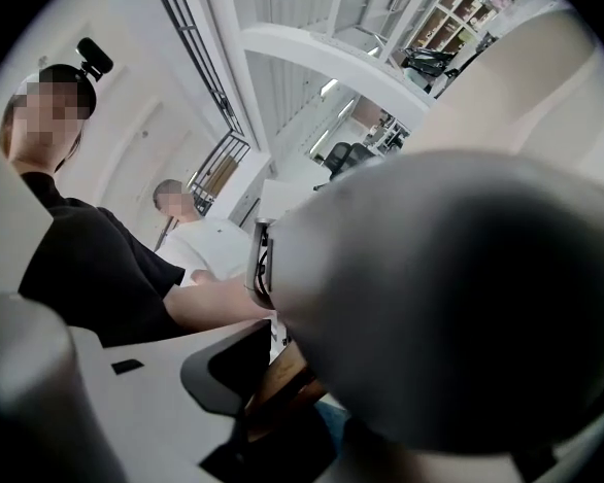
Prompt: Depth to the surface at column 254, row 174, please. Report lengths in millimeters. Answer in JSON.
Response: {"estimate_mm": 3019}

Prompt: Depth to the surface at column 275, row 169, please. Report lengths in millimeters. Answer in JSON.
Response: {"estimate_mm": 3938}

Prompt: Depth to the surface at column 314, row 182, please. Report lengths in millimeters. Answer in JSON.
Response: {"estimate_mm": 4408}

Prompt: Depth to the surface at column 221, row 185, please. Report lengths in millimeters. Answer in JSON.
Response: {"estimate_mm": 3151}

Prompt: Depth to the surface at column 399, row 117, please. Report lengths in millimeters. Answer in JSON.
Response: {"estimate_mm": 874}

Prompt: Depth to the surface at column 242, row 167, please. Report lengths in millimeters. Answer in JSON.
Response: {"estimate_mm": 2999}

